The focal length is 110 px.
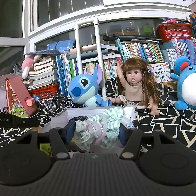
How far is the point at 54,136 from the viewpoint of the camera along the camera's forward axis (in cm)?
7.9

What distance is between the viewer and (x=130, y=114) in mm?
411

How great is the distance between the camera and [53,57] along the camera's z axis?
1.924ft

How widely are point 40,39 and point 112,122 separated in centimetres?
94.5

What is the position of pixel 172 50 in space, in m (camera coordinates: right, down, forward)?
(0.378, -0.235, 0.437)

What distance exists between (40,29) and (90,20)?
1.689 feet

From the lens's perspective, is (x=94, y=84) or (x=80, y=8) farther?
(x=80, y=8)

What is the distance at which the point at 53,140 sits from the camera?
72 mm

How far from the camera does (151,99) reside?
0.405m

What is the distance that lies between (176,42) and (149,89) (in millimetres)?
338

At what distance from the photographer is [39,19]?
758mm

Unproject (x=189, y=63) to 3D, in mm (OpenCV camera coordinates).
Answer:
(405, -150, 358)

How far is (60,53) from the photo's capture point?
55.7 centimetres

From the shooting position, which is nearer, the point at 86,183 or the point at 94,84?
the point at 86,183

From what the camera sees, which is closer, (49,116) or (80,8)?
(49,116)

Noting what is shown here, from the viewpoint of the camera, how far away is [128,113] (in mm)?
423

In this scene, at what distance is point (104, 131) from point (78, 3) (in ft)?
3.267
